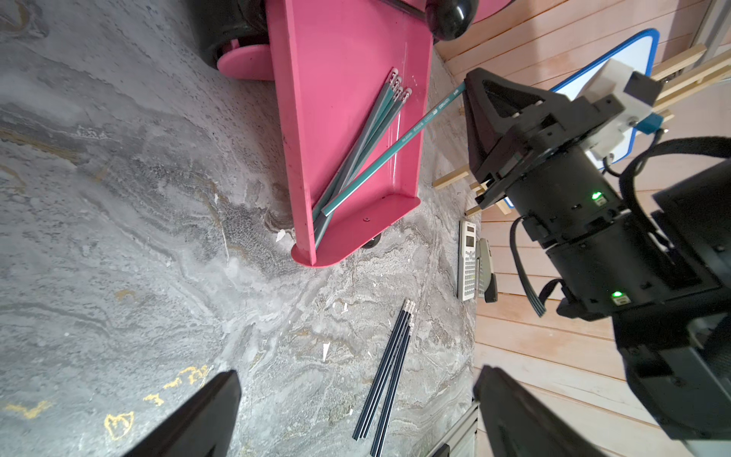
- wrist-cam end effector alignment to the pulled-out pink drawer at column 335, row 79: Left: 17mm, then up: 99mm
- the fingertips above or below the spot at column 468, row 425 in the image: Above
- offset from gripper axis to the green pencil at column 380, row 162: Right: 18mm, then up: 43mm
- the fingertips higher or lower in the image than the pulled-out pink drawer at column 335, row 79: Lower
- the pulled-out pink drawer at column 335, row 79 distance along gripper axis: 168mm
